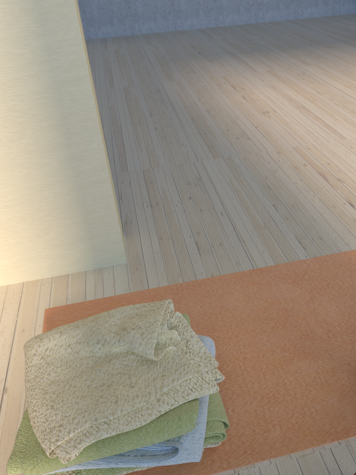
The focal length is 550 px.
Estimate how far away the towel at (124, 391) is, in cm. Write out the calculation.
Edge pixels: (29, 419), (200, 338)
Real span ≈ 40.6 cm
Apparent span = √((200 − 29)² + (419 − 338)²) = 189 px
Distance = focal length × real span ÷ apparent span = 550 × 40.6 ÷ 189 = 118.1 cm
